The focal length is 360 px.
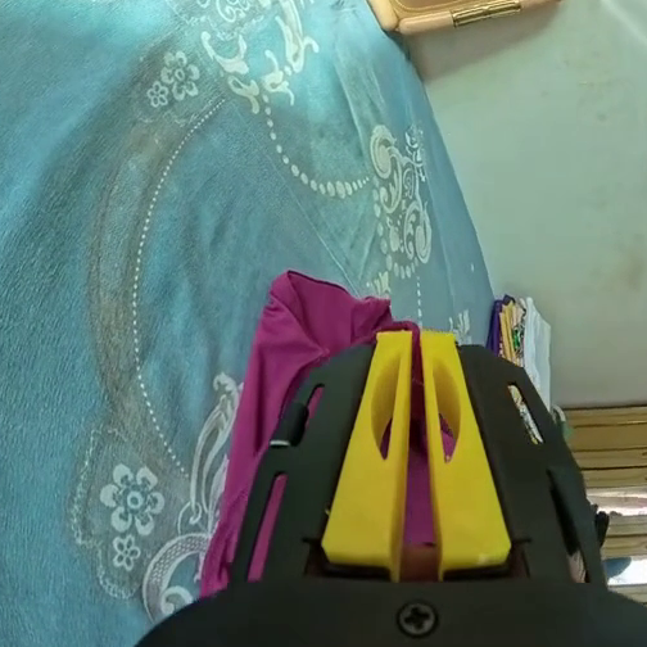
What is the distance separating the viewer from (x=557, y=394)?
1.874 metres

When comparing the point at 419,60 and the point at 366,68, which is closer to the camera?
the point at 366,68

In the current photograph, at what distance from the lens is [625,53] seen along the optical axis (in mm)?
494

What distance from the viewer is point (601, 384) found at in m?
1.639

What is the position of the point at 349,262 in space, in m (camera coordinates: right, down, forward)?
(0.032, -0.079, 0.465)

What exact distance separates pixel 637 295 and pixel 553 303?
358 millimetres

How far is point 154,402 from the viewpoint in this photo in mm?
232

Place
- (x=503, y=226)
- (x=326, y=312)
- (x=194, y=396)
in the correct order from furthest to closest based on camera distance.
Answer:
(x=503, y=226)
(x=326, y=312)
(x=194, y=396)

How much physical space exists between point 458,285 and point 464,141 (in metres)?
0.408

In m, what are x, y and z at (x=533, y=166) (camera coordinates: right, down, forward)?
(0.566, -0.462, 0.846)

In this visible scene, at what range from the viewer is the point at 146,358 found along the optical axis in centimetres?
23.5

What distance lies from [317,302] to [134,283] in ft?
0.612

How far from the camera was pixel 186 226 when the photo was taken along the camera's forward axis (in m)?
0.270

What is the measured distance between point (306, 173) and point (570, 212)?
37.31 inches

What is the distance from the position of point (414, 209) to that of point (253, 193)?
42.4 cm

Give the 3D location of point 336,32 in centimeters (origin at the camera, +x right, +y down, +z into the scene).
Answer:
(-0.8, -44.6, 46.0)

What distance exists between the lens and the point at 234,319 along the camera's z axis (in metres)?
0.303

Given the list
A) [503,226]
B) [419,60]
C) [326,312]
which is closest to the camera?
[326,312]

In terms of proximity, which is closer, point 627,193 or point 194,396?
point 194,396

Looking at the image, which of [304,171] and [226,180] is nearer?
[226,180]

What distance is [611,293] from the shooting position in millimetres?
1099

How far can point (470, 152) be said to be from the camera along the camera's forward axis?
2.919 ft

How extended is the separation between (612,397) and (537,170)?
175.4cm
